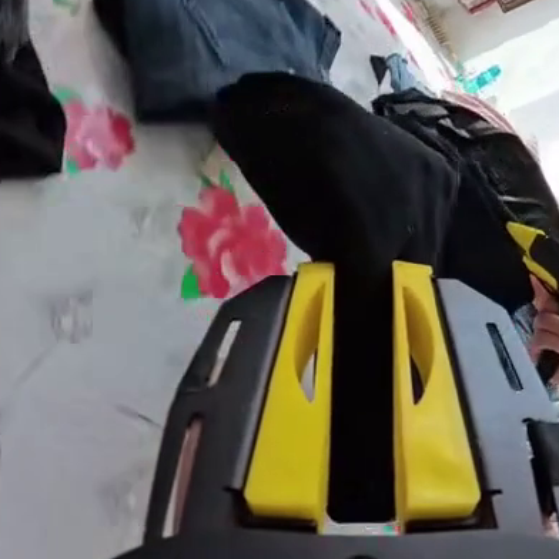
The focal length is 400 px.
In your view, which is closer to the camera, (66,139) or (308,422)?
(308,422)

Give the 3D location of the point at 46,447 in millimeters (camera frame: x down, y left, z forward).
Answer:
(94, 138, 204)

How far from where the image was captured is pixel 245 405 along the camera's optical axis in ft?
0.262

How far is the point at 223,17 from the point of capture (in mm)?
330

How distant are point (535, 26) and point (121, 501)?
2.291 m

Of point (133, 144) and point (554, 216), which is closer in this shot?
point (133, 144)

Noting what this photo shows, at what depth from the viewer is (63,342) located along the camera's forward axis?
233mm

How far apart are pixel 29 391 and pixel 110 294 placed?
0.276ft

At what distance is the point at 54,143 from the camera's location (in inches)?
9.68

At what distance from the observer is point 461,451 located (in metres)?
0.065

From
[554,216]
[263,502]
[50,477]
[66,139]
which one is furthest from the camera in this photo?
[554,216]

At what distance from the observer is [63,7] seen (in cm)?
28.2

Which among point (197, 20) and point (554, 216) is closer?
point (197, 20)

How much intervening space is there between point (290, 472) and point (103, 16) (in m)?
0.401

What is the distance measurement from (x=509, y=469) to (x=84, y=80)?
0.362 meters

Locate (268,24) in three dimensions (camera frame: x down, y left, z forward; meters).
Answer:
(-0.266, 0.023, 0.378)

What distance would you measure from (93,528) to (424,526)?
225 millimetres

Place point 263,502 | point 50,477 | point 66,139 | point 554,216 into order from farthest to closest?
point 554,216, point 66,139, point 50,477, point 263,502

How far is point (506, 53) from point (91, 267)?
2.176 meters

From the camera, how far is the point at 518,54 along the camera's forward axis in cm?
158.3

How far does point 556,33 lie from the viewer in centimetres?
140.7

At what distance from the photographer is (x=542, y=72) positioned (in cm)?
151.2

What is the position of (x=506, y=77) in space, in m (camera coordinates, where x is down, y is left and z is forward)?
(-1.036, -1.109, 1.651)
